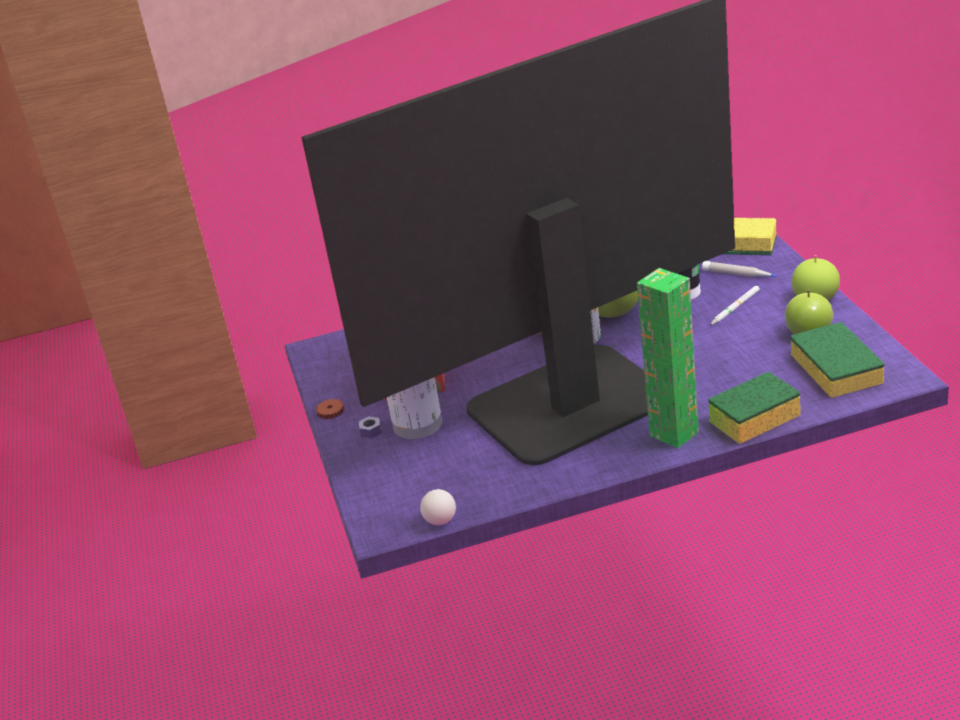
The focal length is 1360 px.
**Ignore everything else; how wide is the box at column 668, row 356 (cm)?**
6 centimeters.

